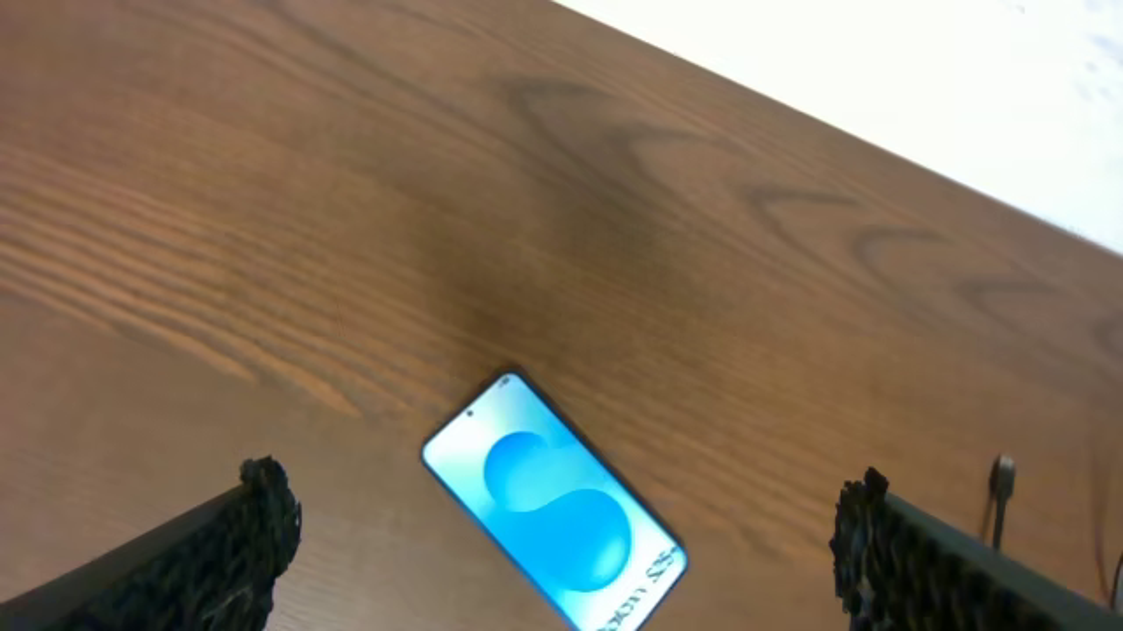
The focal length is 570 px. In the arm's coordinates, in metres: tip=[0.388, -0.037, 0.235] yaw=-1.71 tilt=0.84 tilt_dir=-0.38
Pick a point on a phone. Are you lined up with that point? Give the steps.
Phone: at (599, 554)
Going straight down, the gripper lands at: (452, 522)
Offset right in the image ~ 0.083 m
Offset up in the image ~ -0.017 m
Image right, in the arm's axes = (cos(yaw), sin(yaw)) = (cos(-1.71), sin(-1.71)) = (-0.139, -0.990)
Image up, in the arm's axes = (-sin(yaw), cos(yaw)) = (0.990, -0.139)
Move = offset right * image right + offset up * image up = 0.083 * (-0.139, -0.990) + (-0.017) * (0.990, -0.139) = (-0.028, -0.080) m
New position = tip + move = (0.388, -0.037) + (-0.028, -0.080) = (0.360, -0.117) m
Length of the move = sqrt((-0.028)**2 + (-0.080)**2) = 0.085 m
Lined up (within 0.02 m)? 0.085 >= 0.02, so no
